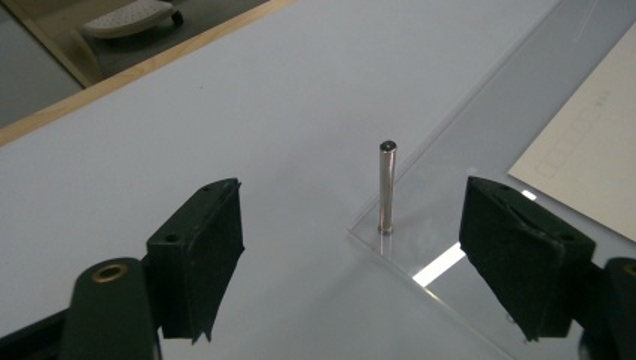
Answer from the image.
measured depth of the surface at (581, 147)	179 millimeters
measured depth of the surface at (437, 270)	157 millimeters
measured depth of the surface at (336, 51)	268 millimeters
